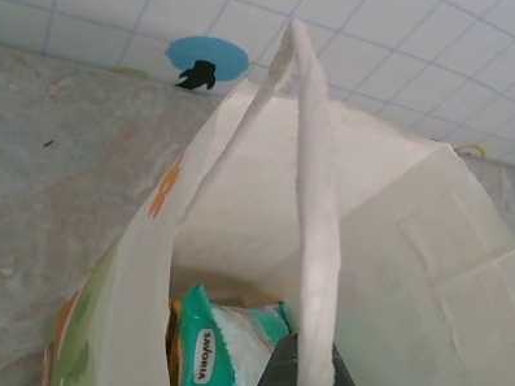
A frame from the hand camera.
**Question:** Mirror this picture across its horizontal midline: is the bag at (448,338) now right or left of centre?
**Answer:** right

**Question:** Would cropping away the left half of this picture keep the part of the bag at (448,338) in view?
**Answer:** yes

